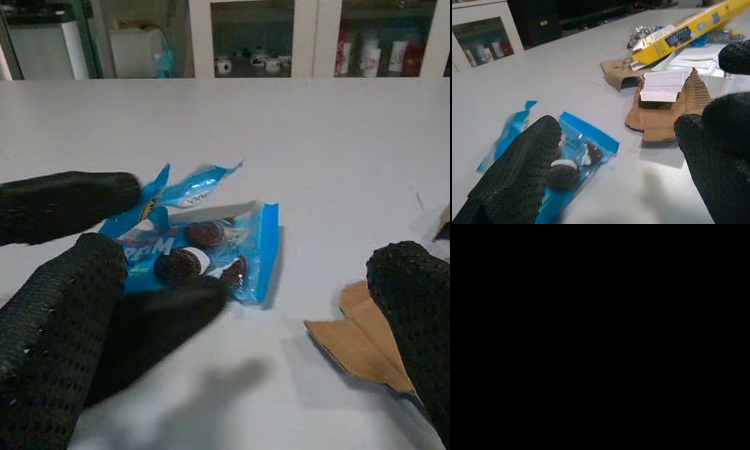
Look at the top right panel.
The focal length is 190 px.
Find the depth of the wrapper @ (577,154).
18 cm
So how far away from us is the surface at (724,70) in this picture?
13 cm
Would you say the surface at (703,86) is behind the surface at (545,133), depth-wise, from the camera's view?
Yes
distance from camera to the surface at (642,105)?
25 cm
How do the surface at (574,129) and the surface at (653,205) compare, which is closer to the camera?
The surface at (653,205)
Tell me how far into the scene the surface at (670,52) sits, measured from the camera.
35 cm
